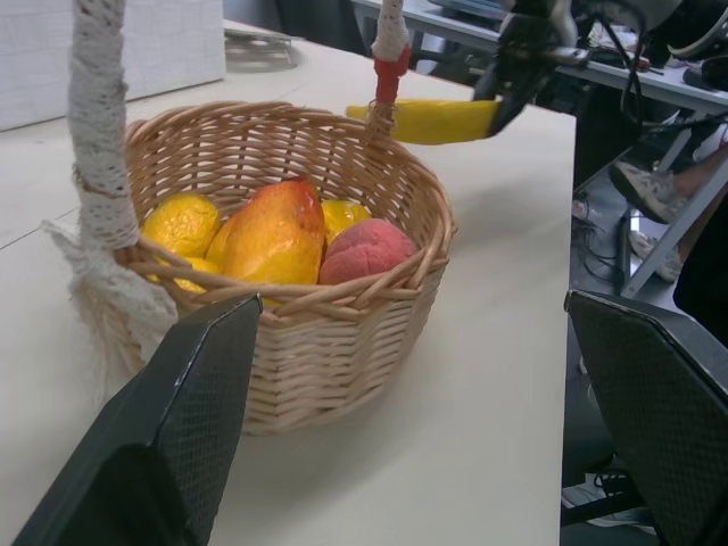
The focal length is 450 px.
Is pixel (636, 416) nearer the camera than pixel (317, 259), or is it the reverse? Answer: The nearer one is pixel (636, 416).
If you stretched a string from pixel (118, 145) straight to pixel (615, 441), how long would it be (centimeters)? Answer: It's about 15.7 centimeters.
I'd like to know which is nearer the camera: pixel (188, 196) or pixel (118, 145). Answer: Pixel (118, 145).
what is distance between pixel (342, 142) and pixel (317, 259)
I need it in centimeters. Answer: approx 11.0 centimeters
Depth-wise, pixel (342, 142) or pixel (615, 441): which comes first? Answer: Closer: pixel (615, 441)
Guess how far pixel (402, 332) is from the lens. I need it in centimeters. Answer: The camera is 21.5 centimeters from pixel (402, 332).
Judging from the image, how far is pixel (402, 332) from pixel (636, 416) (centimeters)? Answer: Straight line: 14.2 centimeters.
